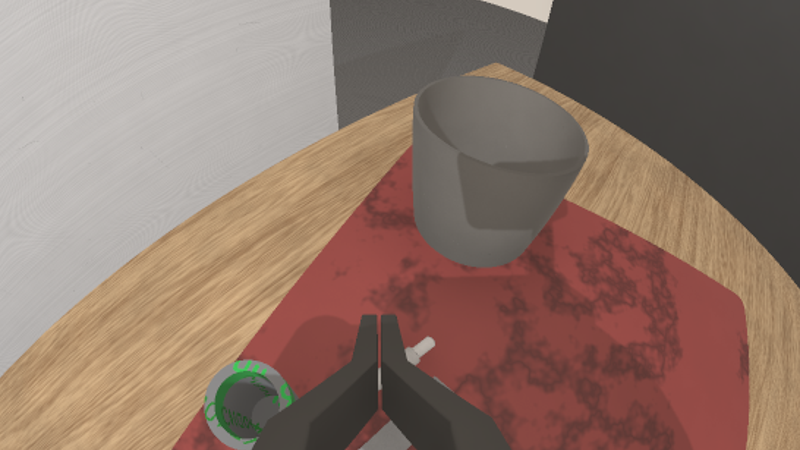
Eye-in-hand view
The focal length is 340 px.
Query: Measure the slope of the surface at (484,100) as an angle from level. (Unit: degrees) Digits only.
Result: 87
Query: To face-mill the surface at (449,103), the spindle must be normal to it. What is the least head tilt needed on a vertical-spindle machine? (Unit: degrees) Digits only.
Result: 87
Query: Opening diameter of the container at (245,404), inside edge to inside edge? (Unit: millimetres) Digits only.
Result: 24
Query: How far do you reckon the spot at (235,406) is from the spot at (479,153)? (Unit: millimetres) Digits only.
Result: 194
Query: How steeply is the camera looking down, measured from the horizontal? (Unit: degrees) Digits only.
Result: 50
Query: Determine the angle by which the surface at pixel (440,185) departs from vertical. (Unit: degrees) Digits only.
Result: 4
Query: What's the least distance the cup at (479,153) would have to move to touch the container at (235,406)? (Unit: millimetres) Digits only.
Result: 97
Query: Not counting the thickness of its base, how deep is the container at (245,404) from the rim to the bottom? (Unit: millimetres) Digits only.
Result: 34
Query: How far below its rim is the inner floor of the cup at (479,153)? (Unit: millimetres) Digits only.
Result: 63
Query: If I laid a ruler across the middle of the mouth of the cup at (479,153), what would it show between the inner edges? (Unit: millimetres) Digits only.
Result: 81
